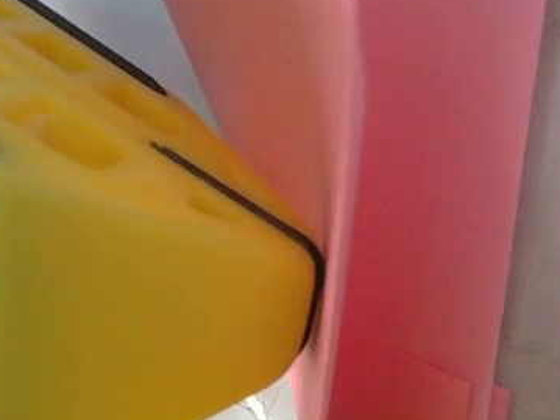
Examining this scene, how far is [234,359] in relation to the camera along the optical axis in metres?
0.061

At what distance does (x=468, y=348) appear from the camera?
0.260 ft

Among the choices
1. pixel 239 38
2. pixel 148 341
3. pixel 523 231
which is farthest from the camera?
pixel 239 38

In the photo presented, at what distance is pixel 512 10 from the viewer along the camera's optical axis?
0.248 feet

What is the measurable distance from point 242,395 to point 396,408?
0.100 feet

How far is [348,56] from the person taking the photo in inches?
3.55

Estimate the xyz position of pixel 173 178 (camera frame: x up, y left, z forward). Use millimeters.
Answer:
(3, 10, 61)

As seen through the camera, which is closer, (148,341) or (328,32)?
(148,341)

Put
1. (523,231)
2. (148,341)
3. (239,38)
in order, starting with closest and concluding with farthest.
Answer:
(148,341) < (523,231) < (239,38)

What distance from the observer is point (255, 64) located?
0.107 metres

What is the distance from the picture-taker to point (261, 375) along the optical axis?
0.212ft

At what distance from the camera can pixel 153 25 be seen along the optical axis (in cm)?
13.1

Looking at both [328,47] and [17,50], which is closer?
[17,50]

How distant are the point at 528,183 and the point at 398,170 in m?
0.017

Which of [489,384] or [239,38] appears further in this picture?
[239,38]

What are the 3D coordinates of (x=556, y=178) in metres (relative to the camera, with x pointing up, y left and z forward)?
(0.004, -0.033, 0.073)

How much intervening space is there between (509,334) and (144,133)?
0.051 meters

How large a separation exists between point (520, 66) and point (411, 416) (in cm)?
4.9

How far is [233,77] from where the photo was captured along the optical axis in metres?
0.112

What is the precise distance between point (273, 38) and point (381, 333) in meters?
0.051

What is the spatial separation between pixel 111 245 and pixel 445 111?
50mm

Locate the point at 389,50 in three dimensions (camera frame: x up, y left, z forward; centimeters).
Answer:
(2.2, -1.5, 8.6)

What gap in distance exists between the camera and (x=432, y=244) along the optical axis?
82 mm
